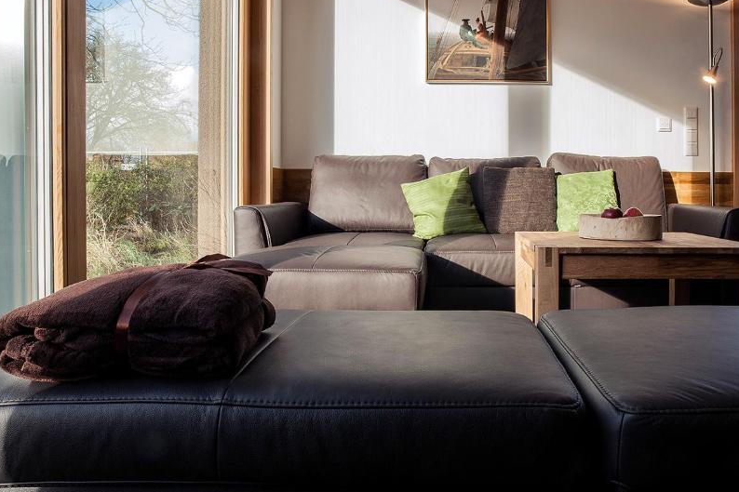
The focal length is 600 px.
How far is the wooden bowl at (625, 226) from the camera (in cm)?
218.6
